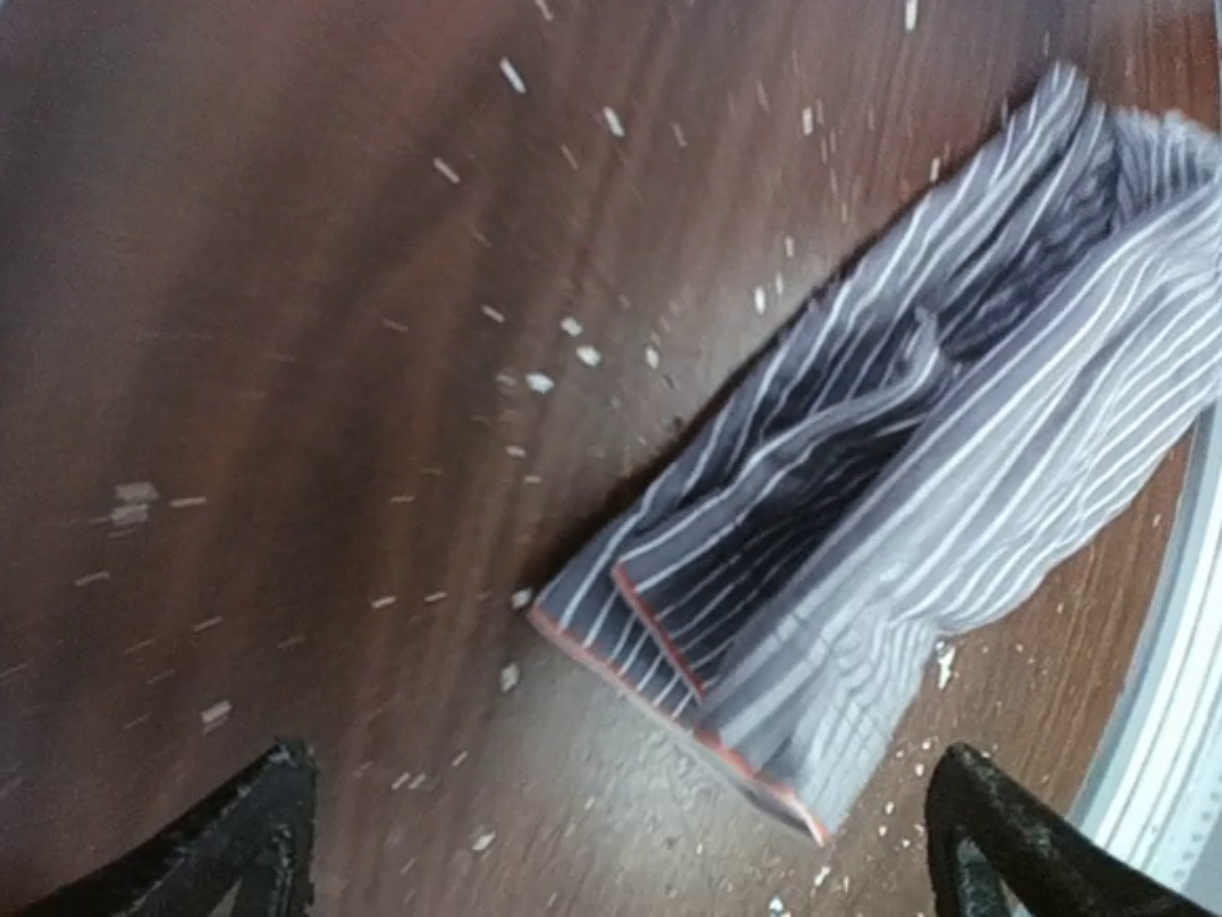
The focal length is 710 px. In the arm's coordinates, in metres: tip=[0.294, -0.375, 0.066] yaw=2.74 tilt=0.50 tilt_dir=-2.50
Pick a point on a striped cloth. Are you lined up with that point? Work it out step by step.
Striped cloth: at (968, 402)
Where the gripper would land: (549, 663)
Error right in the image: about 0.089 m
Error up in the image: about 0.059 m
Image right, in the arm's axes = (cos(yaw), sin(yaw)) = (cos(2.74), sin(2.74)) = (-0.920, 0.391)
Image up, in the arm's axes = (-sin(yaw), cos(yaw)) = (-0.391, -0.920)
Move = error right * image right + error up * image up = 0.089 * (-0.920, 0.391) + 0.059 * (-0.391, -0.920) = (-0.105, -0.019) m
New position = tip + move = (0.294, -0.375) + (-0.105, -0.019) = (0.189, -0.394) m
Distance to move = sqrt((-0.105)^2 + (-0.019)^2) = 0.107 m
Lined up (within 0.02 m)? 0.107 >= 0.02, so no
